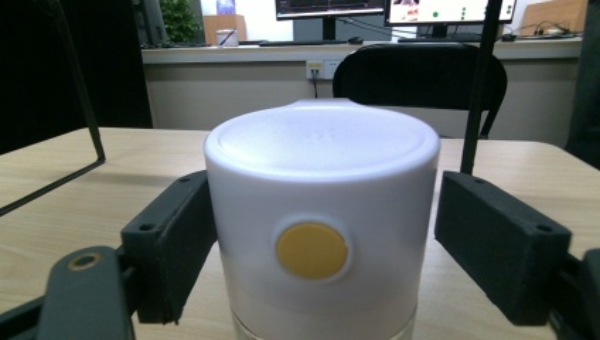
(1) So how far away from us is the white-lidded canister located at (321, 165) in this picture?
A) 61 millimeters
B) 192 millimeters
C) 109 millimeters
Solution: A
(2) Need depth of the round yellow button from the camera.
A) 24 millimeters
B) 52 millimeters
C) 16 millimeters
D) 35 millimeters
Solution: B
(3) I'm about to grab the round yellow button. How wide is it?
Solution: 12 millimeters.
